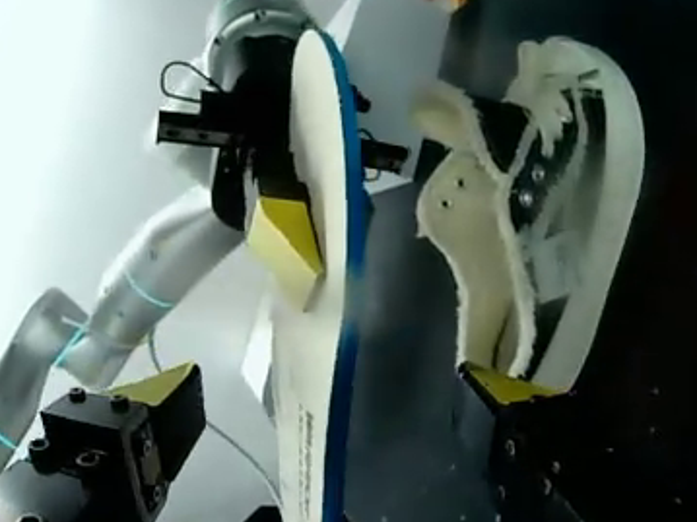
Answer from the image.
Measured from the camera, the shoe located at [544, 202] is 19.5 centimeters away.
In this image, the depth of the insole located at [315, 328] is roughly 13.9 centimeters.
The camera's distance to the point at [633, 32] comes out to 22.3 centimeters.
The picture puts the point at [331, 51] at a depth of 13.2 centimeters.
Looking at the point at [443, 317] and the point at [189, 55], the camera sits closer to the point at [443, 317].
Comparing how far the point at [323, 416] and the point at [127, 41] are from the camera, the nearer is the point at [323, 416].
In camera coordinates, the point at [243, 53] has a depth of 21.1 centimeters.
